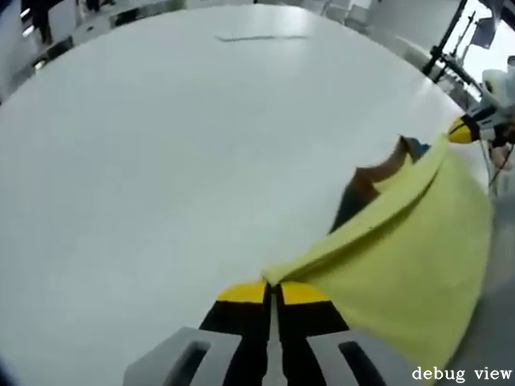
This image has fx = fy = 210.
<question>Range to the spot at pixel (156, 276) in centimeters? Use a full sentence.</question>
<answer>Along the camera's viewing axis, the spot at pixel (156, 276) is 11.8 centimeters out.</answer>
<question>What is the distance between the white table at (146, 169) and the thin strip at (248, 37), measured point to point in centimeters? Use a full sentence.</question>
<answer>The white table at (146, 169) and the thin strip at (248, 37) are 38.3 centimeters apart.</answer>
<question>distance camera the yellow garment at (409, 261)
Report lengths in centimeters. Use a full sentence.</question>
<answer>The camera is separated from the yellow garment at (409, 261) by 12.1 centimeters.</answer>
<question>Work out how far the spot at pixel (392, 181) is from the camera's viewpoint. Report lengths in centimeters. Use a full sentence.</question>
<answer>The distance from the camera to the spot at pixel (392, 181) is 17.7 centimeters.</answer>
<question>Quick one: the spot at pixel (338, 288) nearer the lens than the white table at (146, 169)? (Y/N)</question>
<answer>Y</answer>
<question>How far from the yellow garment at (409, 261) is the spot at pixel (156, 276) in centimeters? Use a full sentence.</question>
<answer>The estimated distance from the yellow garment at (409, 261) to the spot at pixel (156, 276) is 18.3 centimeters.</answer>
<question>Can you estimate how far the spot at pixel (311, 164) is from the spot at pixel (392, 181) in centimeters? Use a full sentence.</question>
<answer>Between the spot at pixel (392, 181) and the spot at pixel (311, 164), the distance is 8.9 centimeters.</answer>
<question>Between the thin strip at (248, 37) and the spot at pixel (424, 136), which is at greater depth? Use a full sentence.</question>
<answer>In this photo, of the thin strip at (248, 37) and the spot at pixel (424, 136), the more distant one is the thin strip at (248, 37).</answer>
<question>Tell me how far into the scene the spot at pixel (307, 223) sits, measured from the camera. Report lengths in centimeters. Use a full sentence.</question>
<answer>Measured from the camera, the spot at pixel (307, 223) is 14.9 centimeters away.</answer>
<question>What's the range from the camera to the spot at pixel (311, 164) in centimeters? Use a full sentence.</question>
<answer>In camera coordinates, the spot at pixel (311, 164) has a depth of 18.0 centimeters.</answer>
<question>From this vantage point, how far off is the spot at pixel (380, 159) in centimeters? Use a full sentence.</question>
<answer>From the lens, the spot at pixel (380, 159) is about 19.6 centimeters away.</answer>
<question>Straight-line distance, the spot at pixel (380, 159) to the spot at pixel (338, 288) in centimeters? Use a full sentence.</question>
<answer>A straight line from the spot at pixel (380, 159) to the spot at pixel (338, 288) would be 15.2 centimeters long.</answer>
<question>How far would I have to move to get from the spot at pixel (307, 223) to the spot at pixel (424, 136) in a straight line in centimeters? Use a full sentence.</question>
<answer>The vector from the spot at pixel (307, 223) to the spot at pixel (424, 136) has a length of 27.7 centimeters.</answer>
